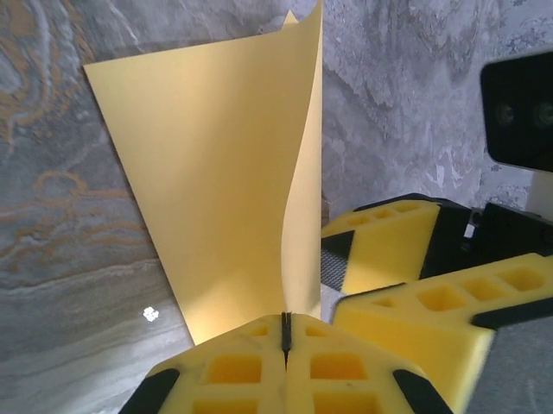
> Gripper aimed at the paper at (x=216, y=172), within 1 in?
no
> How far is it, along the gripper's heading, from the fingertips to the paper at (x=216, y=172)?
1.2 in
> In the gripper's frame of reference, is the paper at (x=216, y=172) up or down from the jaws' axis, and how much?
1.4 in up
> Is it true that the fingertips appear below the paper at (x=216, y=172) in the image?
yes
